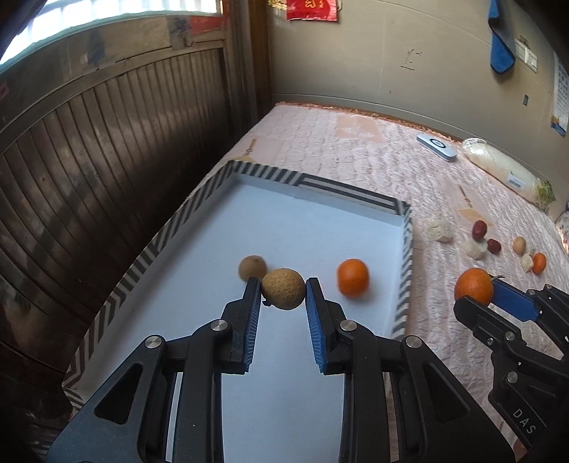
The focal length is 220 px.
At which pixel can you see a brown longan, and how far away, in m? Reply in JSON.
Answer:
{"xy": [283, 294], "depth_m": 0.112}

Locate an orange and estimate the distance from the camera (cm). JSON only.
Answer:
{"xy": [353, 278], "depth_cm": 16.0}

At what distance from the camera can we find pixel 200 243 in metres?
0.221

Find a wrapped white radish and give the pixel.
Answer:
(505,173)

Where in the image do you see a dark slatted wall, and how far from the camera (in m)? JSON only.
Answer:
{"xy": [107, 160], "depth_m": 0.227}

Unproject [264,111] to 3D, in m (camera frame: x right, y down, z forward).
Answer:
(-0.060, -0.415, 0.667)

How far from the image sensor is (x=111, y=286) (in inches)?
10.39

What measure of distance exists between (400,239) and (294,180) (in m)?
0.137

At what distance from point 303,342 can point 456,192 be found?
13.52 inches

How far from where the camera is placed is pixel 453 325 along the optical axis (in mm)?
149

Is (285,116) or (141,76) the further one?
(285,116)

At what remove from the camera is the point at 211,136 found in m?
0.489

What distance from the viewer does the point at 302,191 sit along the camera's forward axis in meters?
0.253

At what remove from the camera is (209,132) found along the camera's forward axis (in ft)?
1.557

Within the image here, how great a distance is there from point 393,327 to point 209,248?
0.185m

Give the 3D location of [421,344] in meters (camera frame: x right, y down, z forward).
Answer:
(0.053, 0.042, 0.062)

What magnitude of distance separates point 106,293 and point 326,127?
51.1 cm

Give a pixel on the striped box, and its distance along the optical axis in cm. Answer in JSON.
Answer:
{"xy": [313, 185], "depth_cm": 24.2}

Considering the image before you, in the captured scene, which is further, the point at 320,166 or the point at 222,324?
the point at 320,166

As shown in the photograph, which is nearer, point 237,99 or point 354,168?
point 354,168

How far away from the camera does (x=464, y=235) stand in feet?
0.723

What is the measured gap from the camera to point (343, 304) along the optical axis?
6.85 inches
